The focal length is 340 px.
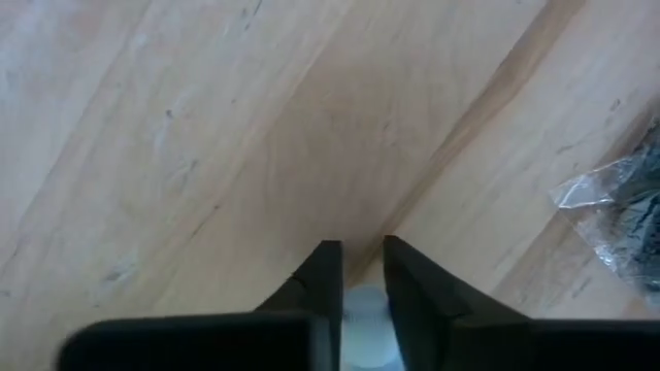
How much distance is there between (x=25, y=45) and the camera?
0.307ft

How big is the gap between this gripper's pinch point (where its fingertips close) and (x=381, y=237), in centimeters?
0.7

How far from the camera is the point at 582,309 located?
121 millimetres

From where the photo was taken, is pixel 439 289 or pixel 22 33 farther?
pixel 22 33

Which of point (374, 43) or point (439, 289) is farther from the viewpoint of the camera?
point (374, 43)

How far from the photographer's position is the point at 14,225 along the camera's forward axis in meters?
0.104

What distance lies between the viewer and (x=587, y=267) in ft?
0.387

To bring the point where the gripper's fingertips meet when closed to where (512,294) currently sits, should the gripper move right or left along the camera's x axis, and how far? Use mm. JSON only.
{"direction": "right", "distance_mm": 54}

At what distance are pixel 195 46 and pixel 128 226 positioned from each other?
0.060 metres

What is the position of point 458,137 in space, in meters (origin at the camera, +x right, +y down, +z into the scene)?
(0.040, -0.016, 0.106)

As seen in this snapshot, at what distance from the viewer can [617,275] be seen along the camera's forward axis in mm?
119

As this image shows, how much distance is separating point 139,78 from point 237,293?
0.241 feet

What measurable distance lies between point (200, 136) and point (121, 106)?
0.080 feet

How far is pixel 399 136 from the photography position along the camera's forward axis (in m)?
0.105

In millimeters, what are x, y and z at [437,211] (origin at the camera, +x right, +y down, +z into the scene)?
(35, 8, 111)

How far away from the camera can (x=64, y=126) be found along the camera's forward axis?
98 millimetres

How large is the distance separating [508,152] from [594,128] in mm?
29

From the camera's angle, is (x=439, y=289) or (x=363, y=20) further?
(x=363, y=20)

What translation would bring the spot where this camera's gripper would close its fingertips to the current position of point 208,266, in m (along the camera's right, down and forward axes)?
(-0.051, 0.007, 0.000)

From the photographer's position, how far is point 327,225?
0.109 metres

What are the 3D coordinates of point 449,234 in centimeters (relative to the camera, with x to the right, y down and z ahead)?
(3.9, 1.5, 11.2)

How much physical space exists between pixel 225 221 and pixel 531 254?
0.105m

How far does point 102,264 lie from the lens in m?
0.108

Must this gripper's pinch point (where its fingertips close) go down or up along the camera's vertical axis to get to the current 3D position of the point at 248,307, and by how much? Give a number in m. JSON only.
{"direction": "down", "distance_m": 0.021}

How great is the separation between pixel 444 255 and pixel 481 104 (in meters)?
0.051
